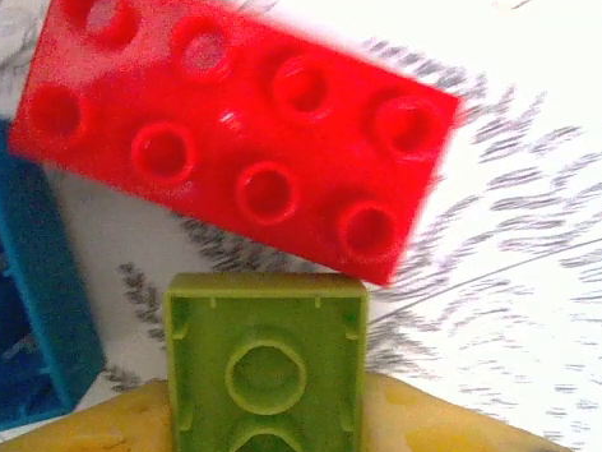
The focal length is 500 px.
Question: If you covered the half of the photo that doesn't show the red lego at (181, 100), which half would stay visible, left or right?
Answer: Left.

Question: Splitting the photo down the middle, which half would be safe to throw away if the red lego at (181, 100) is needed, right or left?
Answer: Right.

